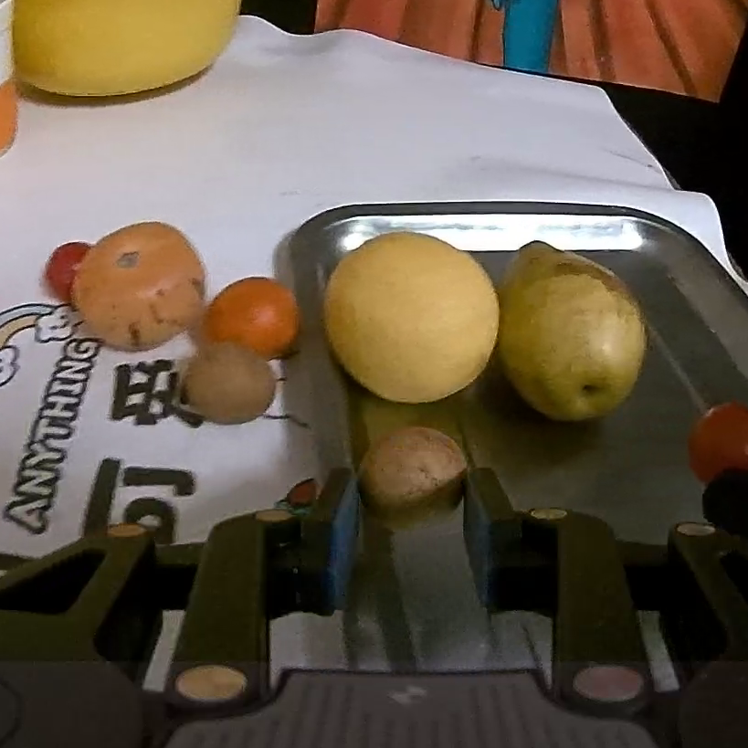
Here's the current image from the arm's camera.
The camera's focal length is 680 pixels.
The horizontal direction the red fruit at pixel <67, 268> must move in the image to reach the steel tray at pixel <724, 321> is right.
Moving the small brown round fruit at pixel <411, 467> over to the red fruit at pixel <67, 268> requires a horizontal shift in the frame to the left.
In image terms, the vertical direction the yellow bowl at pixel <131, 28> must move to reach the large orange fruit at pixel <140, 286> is down.
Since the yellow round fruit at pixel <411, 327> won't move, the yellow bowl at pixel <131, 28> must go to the right in the image to meet it.
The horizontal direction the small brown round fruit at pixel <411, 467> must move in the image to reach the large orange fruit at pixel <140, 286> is left.
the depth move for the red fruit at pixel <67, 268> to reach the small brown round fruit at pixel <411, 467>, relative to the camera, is closer
